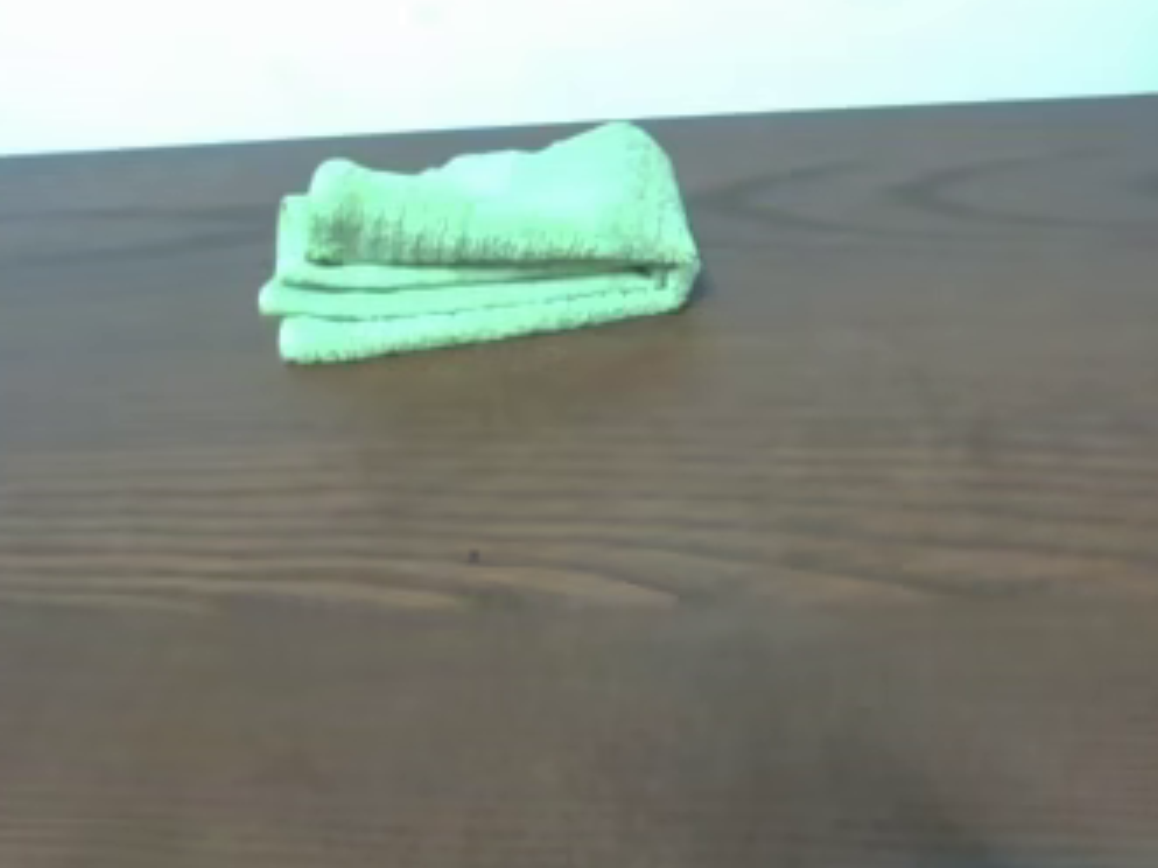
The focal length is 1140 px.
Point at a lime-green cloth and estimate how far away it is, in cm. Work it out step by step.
Location: (512, 243)
Opposite edges: (276, 268), (685, 212)
Span in pixels = √((685 − 276)² + (268 − 212)²) = 413 px
Real span ≈ 15.4 cm
Distance from the camera = focal length × real span / span in pixels = 1140 × 15.4 / 413 = 42.5 cm
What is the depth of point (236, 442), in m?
0.397
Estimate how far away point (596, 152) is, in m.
0.457
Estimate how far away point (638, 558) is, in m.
0.339
